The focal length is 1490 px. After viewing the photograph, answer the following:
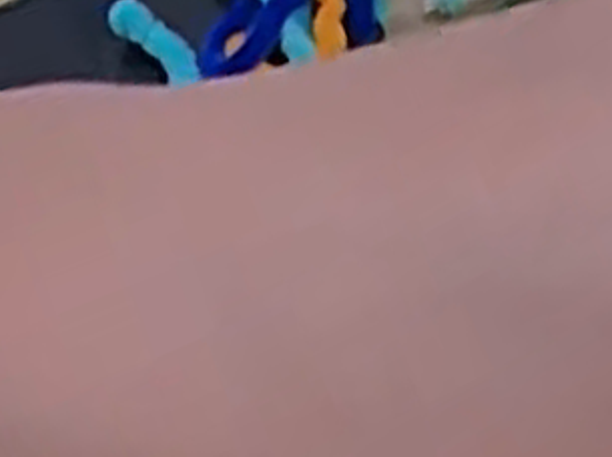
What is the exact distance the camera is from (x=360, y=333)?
0.13 metres

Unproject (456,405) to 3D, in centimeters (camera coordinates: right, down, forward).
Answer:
(1.3, 1.5, 13.1)

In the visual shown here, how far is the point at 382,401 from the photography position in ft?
0.43

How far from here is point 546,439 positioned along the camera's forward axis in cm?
13.1

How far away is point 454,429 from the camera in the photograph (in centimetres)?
13.1

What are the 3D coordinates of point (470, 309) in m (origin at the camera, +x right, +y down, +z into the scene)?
(0.014, 0.007, 0.131)

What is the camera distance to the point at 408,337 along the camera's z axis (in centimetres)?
13.2

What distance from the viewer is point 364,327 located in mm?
133

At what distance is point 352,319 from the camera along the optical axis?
0.438ft

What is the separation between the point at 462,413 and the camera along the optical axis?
0.13 m

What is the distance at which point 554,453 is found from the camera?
131mm
